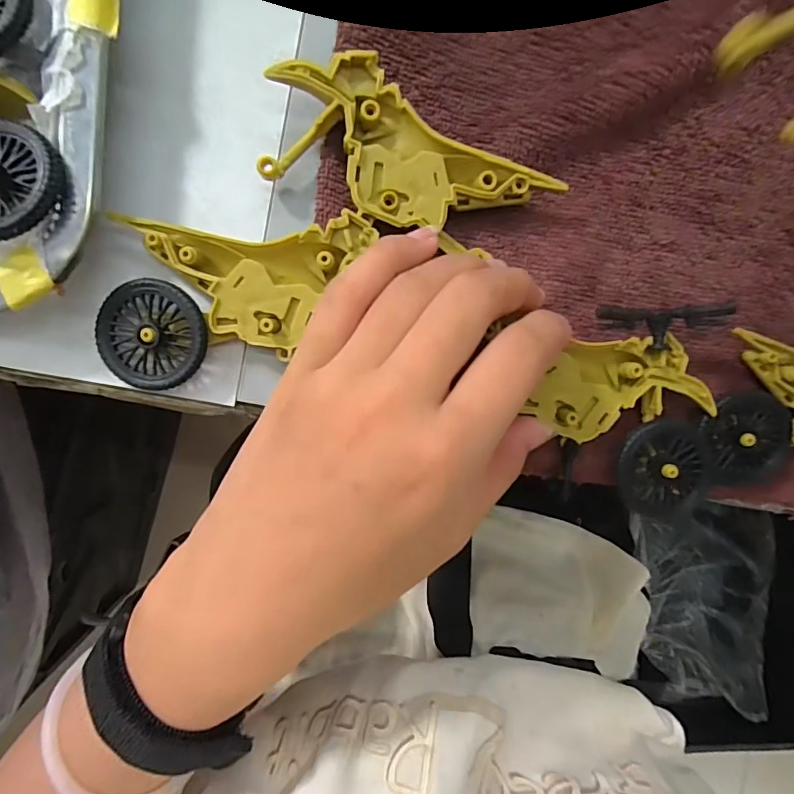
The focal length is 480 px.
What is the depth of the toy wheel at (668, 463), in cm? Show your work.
Opposite edges: (662, 418), (662, 519)
True span ≈ 3.9 cm
Apparent span = 519 − 418 = 101 px
Distance = focal length × true span / apparent span = 480 × 3.9 / 101 = 18.5 cm
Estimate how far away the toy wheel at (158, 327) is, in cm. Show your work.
Opposite edges: (94, 334), (208, 334)
True span ≈ 4.0 cm
Apparent span = 208 − 94 = 114 px
Distance = focal length × true span / apparent span = 480 × 4.0 / 114 = 16.8 cm
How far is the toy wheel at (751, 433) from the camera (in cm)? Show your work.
Opposite edges: (744, 391), (744, 485)
True span ≈ 3.7 cm
Apparent span = 485 − 391 = 94 px
Distance = focal length × true span / apparent span = 480 × 3.7 / 94 = 18.9 cm
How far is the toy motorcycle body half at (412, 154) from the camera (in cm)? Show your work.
Opposite edges: (264, 74), (566, 190)
True span ≈ 11.7 cm
Apparent span = √((566 − 264)² + (190 − 74)²) = 324 px
Distance = focal length × true span / apparent span = 480 × 11.7 / 324 = 17.3 cm
